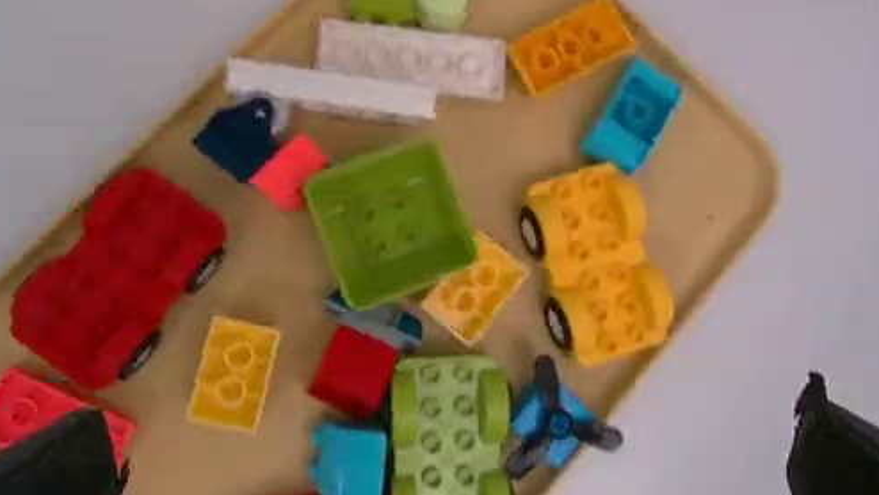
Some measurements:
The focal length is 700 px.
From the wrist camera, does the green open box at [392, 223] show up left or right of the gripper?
Left
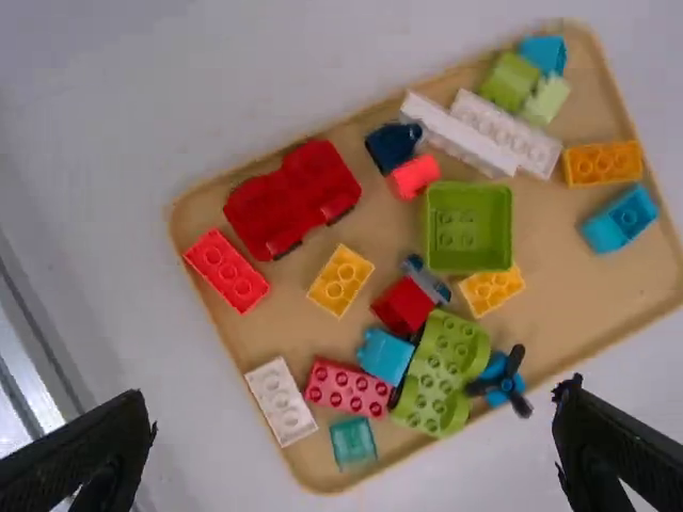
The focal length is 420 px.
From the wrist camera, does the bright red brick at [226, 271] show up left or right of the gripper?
Left
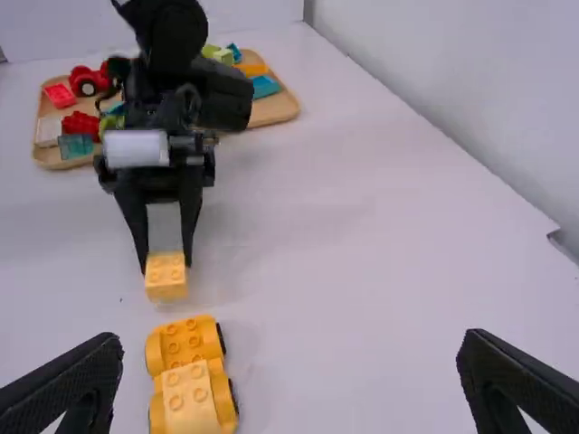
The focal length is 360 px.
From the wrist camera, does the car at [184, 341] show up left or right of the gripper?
Left
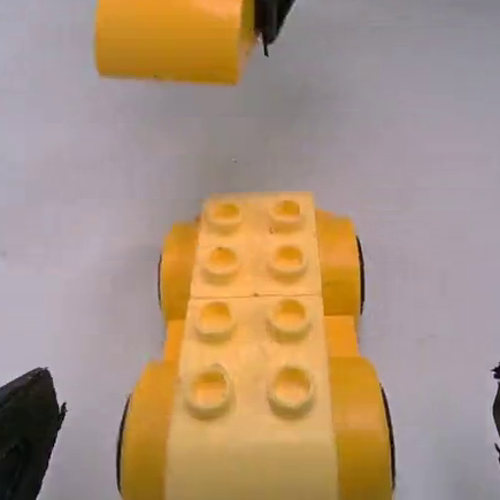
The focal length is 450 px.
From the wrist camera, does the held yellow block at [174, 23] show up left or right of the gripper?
Left
